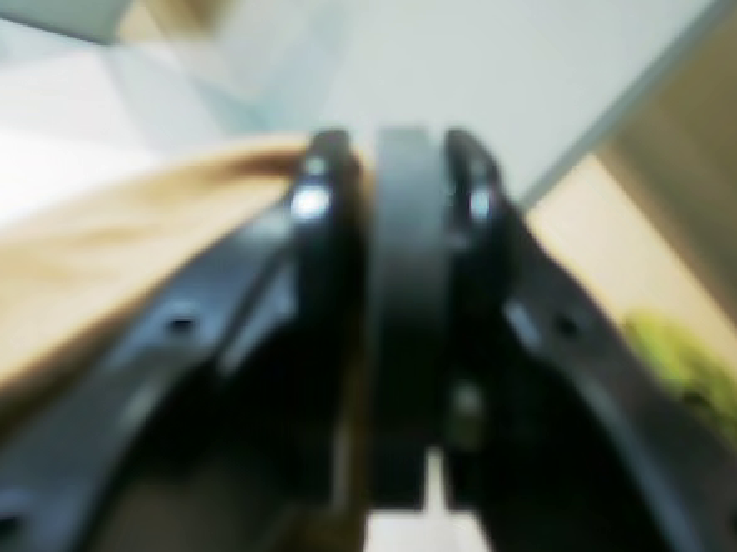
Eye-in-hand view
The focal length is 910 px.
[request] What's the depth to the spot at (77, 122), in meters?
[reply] The camera is 0.631 m from the spot at (77, 122).
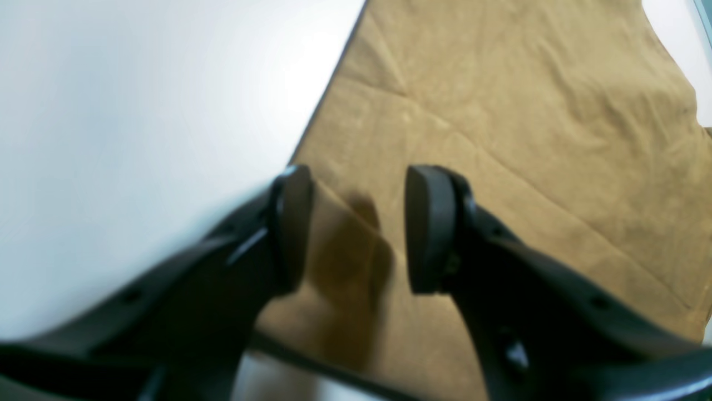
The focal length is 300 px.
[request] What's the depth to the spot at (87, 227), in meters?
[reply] The camera is 0.091 m from the spot at (87, 227).
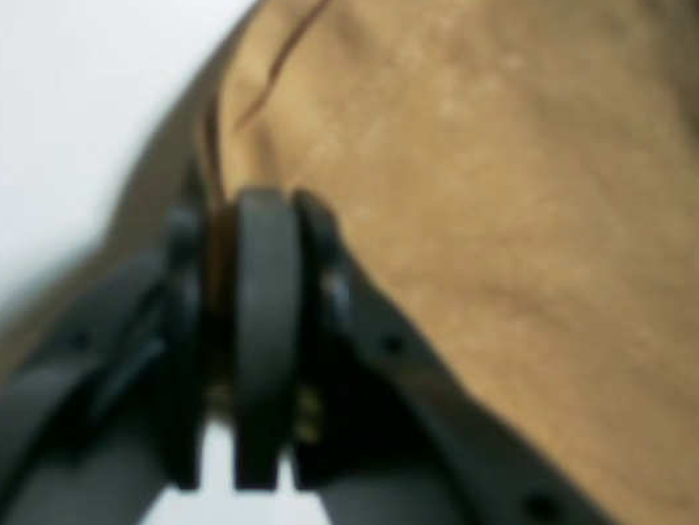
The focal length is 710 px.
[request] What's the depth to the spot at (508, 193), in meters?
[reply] The camera is 0.158 m from the spot at (508, 193).
